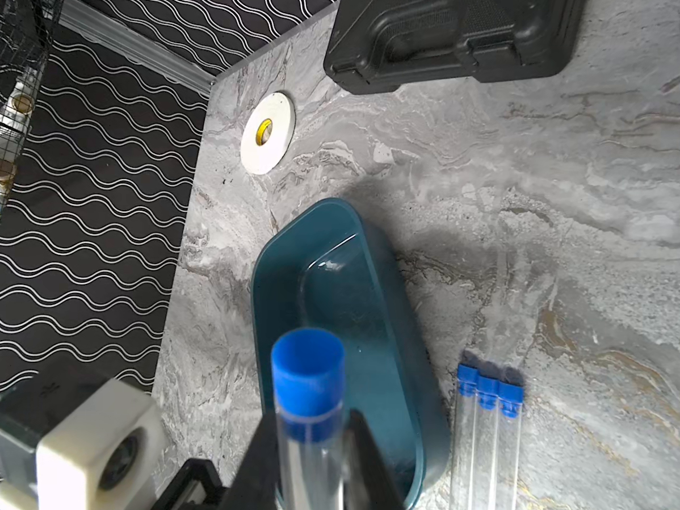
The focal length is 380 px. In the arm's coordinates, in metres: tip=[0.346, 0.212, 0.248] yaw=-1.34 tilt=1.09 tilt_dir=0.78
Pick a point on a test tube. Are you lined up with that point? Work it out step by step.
Test tube: pixel (306, 353)
Where the gripper would land if lowered vertically: (571, 408)
Error right in the image ≈ 0.017 m (as if seen from straight overhead; perspective puts the point's pixel left of the landing spot)
Error up in the image ≈ 0.016 m
Image right, in the arm's axes = (cos(yaw), sin(yaw)) = (cos(-1.34), sin(-1.34)) = (0.229, -0.973)
Image up, in the arm's axes = (-sin(yaw), cos(yaw)) = (0.973, 0.229)
Move = error right × image right + error up × image up = 0.017 × (0.229, -0.973) + 0.016 × (0.973, 0.229) = (0.019, -0.013) m
Goal = tip + move = (0.346, 0.212) + (0.019, -0.013) = (0.365, 0.199) m
Length of the move = √(0.019² + (-0.013)²) = 0.023 m
Lined up (within 0.02 m)? 0.023 ≥ 0.02, so no
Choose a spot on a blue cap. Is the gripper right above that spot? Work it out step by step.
Blue cap: pixel (511, 393)
Where the gripper would land if lowered vertically: (571, 408)
Error right in the image ≈ -0.032 m
Error up in the image ≈ 0.009 m
Image right, in the arm's axes = (cos(yaw), sin(yaw)) = (cos(-1.34), sin(-1.34)) = (0.229, -0.973)
Image up, in the arm's axes = (-sin(yaw), cos(yaw)) = (0.973, 0.229)
Move = error right × image right + error up × image up = -0.032 × (0.229, -0.973) + 0.009 × (0.973, 0.229) = (0.001, 0.033) m
Goal = tip + move = (0.346, 0.212) + (0.001, 0.033) = (0.347, 0.245) m
Length of the move = √(0.001² + 0.033²) = 0.033 m
Lined up (within 0.02 m)? 0.033 ≥ 0.02, so no
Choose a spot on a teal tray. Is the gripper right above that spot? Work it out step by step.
Teal tray: pixel (326, 277)
Where the gripper would land if lowered vertically: (571, 408)
Error right in the image ≈ -0.215 m
Error up in the image ≈ 0.119 m
Image right, in the arm's axes = (cos(yaw), sin(yaw)) = (cos(-1.34), sin(-1.34)) = (0.229, -0.973)
Image up, in the arm's axes = (-sin(yaw), cos(yaw)) = (0.973, 0.229)
Move = error right × image right + error up × image up = -0.215 × (0.229, -0.973) + 0.119 × (0.973, 0.229) = (0.067, 0.236) m
Goal = tip + move = (0.346, 0.212) + (0.067, 0.236) = (0.413, 0.448) m
Length of the move = √(0.067² + 0.236²) = 0.245 m
Lined up (within 0.02 m)? 0.245 ≥ 0.02, so no
